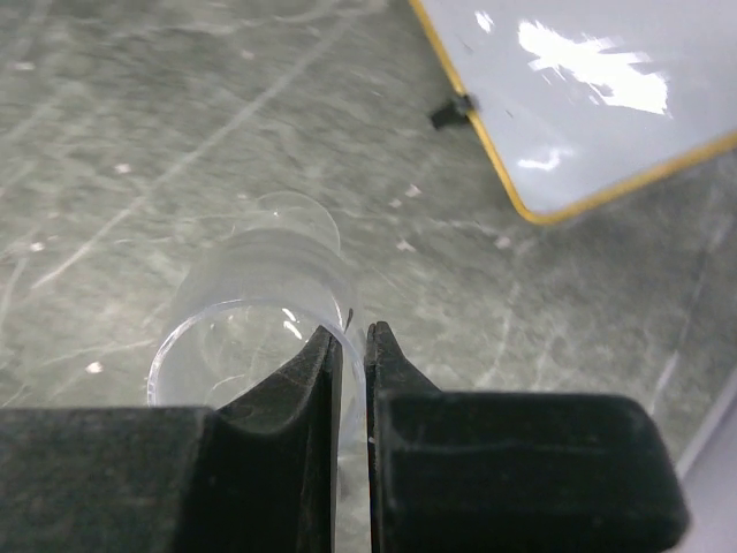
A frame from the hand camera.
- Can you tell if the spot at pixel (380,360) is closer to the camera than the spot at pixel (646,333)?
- yes
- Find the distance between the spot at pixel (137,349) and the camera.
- ~0.36 m
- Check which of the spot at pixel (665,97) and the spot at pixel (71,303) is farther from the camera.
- the spot at pixel (71,303)
